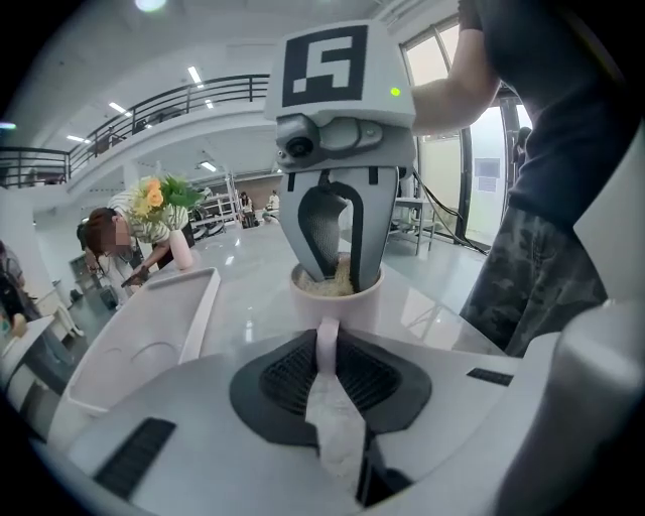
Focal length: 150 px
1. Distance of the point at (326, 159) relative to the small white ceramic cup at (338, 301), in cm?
Estimated: 10.4 centimetres.
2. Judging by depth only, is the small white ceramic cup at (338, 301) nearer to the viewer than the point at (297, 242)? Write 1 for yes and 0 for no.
1
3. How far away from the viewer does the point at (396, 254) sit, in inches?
Its depth is about 82.2 inches.
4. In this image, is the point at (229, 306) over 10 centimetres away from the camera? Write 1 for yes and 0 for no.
1
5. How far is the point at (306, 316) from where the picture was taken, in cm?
About 11.4 centimetres from the camera.
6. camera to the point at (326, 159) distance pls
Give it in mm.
Roughly 101 millimetres from the viewpoint.
